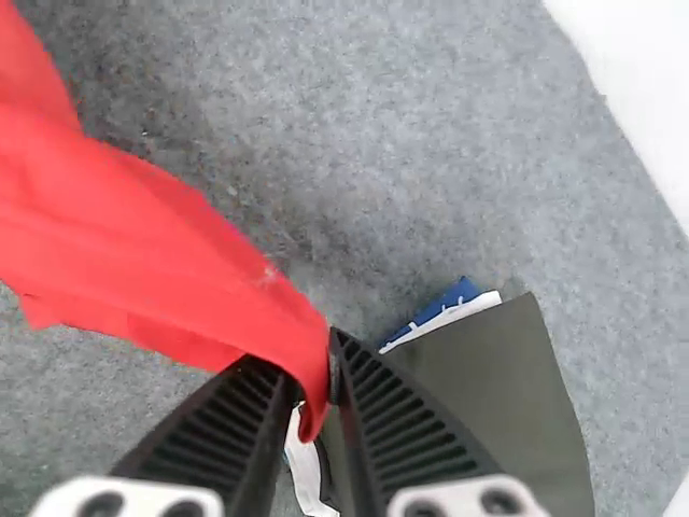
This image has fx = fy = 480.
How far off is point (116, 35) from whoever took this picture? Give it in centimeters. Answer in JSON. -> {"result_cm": 26.4}
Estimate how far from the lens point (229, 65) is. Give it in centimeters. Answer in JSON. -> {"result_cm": 28.9}
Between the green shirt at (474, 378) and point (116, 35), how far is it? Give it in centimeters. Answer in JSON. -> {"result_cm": 28.1}
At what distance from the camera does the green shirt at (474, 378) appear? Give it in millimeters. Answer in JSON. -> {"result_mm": 293}
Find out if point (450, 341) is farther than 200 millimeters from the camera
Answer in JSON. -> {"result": true}
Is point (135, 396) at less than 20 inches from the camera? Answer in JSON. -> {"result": true}
